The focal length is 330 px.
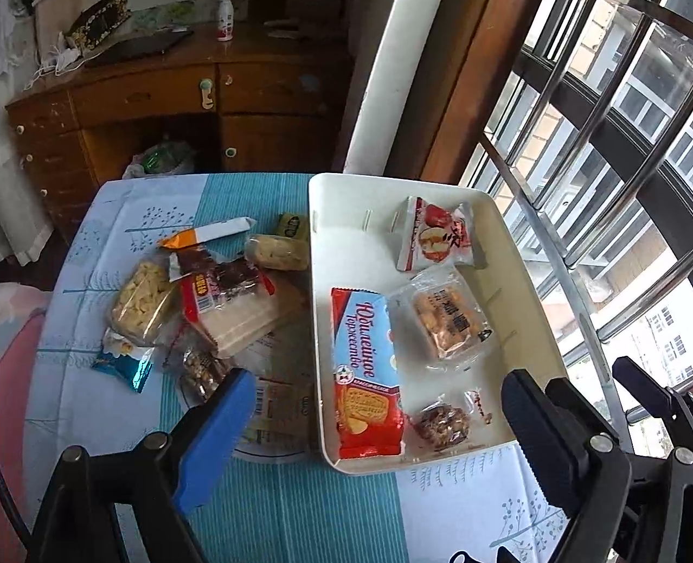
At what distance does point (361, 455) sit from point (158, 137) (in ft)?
4.579

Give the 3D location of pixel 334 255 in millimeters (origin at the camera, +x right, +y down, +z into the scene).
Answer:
(-15, -33, 415)

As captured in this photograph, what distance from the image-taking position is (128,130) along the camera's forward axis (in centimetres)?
98.9

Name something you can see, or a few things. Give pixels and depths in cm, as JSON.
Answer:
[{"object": "tablecloth", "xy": [290, 528], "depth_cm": 23.6}]

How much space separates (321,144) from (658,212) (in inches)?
33.31

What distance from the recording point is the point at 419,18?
459 millimetres

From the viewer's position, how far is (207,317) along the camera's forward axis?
0.286 meters

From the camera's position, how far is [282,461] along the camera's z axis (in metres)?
0.273

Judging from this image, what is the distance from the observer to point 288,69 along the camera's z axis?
708mm

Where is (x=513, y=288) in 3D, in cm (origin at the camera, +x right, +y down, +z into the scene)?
(19.5, 0.9, 35.9)

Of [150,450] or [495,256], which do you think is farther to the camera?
[495,256]

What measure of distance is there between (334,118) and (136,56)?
621 millimetres

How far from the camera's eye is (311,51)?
0.719 metres

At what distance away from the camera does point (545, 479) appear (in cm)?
6.6

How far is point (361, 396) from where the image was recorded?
27.9 centimetres

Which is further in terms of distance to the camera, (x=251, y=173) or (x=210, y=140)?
(x=210, y=140)

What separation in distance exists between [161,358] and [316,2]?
1.139 meters
